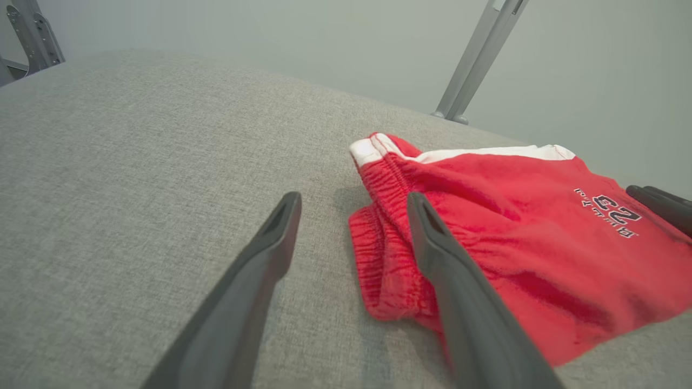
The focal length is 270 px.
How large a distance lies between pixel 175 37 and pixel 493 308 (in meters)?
0.770

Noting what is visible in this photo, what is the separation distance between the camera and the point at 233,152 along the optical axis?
0.190 m

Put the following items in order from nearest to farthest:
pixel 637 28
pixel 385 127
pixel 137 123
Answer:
pixel 137 123 → pixel 385 127 → pixel 637 28

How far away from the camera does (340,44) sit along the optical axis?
56.3 cm

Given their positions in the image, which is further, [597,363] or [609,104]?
[609,104]

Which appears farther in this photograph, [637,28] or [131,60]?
[637,28]

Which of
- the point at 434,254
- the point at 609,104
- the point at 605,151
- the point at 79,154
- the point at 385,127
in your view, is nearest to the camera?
the point at 434,254

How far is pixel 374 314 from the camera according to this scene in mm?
127

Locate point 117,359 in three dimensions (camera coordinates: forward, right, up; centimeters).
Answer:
(9.8, -9.1, -7.0)

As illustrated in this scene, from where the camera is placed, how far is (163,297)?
11.6 centimetres

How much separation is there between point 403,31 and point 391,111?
32.6 cm

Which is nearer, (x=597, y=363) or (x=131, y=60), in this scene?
(x=597, y=363)

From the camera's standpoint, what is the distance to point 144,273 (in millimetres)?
121

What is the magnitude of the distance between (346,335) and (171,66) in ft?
1.017

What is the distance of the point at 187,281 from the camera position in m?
0.123

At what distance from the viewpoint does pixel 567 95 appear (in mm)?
584

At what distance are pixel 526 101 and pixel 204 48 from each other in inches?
29.75

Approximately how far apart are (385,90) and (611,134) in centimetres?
56.8

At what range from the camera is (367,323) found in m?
0.127

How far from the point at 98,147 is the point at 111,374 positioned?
5.71 inches

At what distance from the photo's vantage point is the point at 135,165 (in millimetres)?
164

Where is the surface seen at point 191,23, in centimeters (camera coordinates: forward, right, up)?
(56.6, -34.4, 35.0)

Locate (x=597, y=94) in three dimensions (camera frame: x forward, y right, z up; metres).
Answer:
(0.573, 0.559, 0.197)
